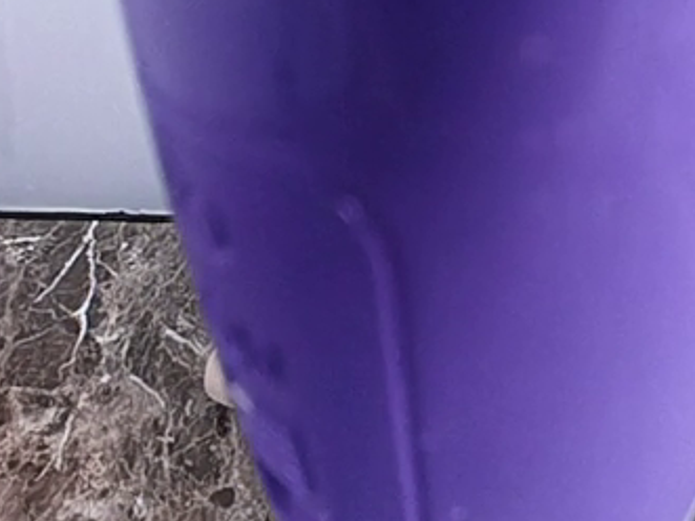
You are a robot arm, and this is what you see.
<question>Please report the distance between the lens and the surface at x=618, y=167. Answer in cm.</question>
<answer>3.8 centimetres</answer>
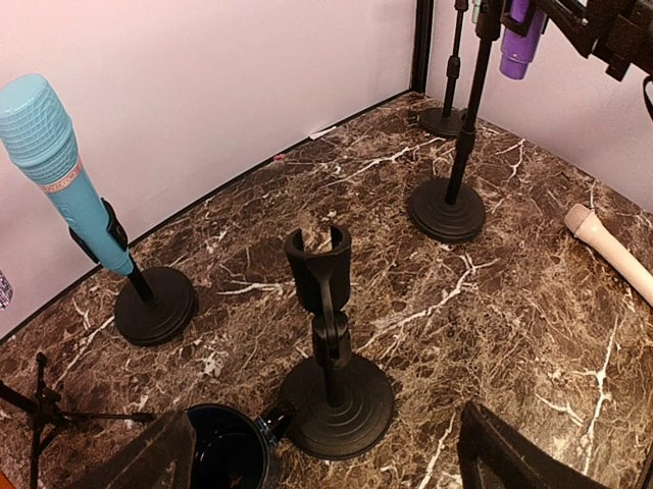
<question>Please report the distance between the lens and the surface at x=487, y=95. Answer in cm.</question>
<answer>70.8 centimetres</answer>
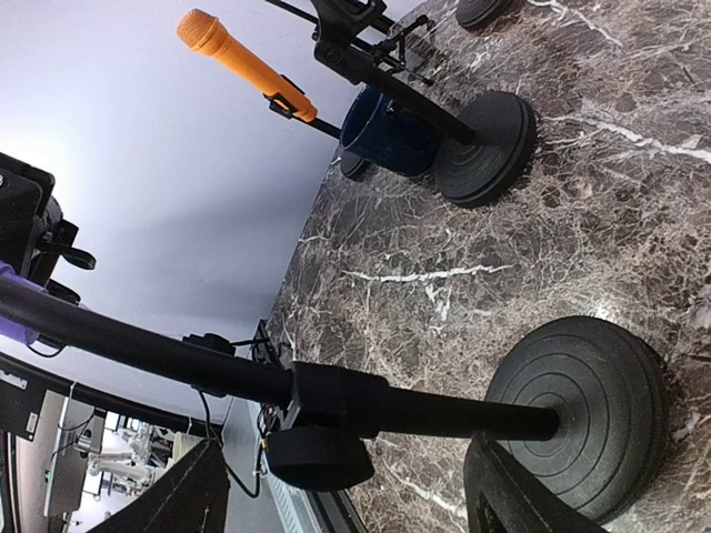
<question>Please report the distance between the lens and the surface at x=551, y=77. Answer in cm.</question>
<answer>25.3 centimetres</answer>
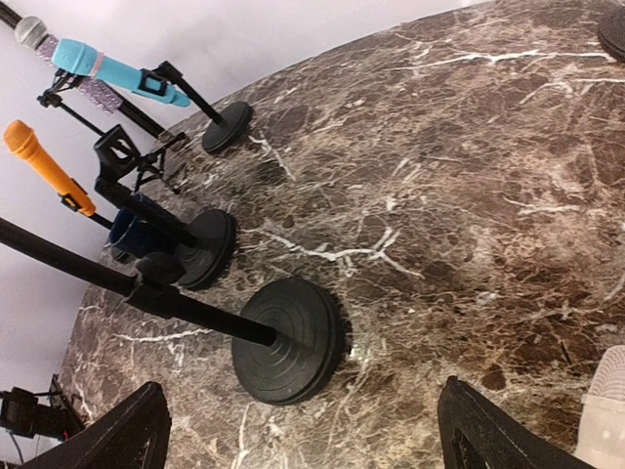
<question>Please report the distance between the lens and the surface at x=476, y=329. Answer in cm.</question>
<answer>19.6 centimetres</answer>
